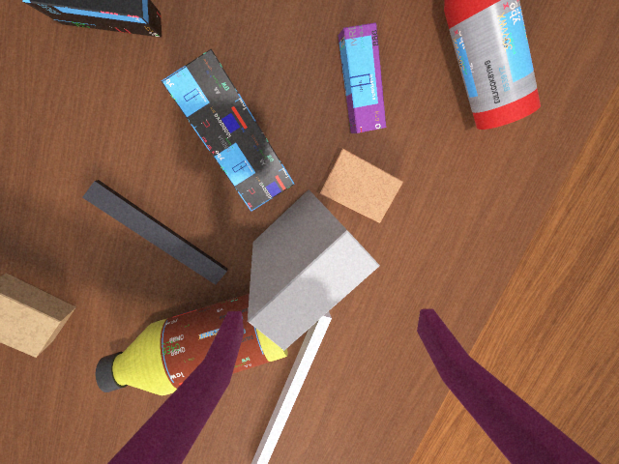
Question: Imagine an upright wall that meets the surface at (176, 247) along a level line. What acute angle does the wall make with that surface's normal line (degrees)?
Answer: 0 deg.

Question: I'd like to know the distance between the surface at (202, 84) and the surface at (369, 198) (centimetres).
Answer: 15.9 centimetres.

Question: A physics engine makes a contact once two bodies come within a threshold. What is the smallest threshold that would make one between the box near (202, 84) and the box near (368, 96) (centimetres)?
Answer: 6.5 centimetres.

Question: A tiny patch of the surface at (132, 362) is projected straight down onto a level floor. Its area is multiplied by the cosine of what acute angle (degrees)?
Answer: 49 deg.

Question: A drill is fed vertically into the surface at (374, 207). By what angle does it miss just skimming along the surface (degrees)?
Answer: 90 deg.

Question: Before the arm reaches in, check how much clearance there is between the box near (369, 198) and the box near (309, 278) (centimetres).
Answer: 0.4 centimetres.

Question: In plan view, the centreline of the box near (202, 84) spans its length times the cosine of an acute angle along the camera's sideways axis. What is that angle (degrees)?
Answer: 59 deg.

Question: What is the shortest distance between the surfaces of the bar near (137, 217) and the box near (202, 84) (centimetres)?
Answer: 6.3 centimetres.

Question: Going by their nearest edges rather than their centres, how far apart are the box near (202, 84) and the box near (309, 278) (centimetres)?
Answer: 1.7 centimetres.

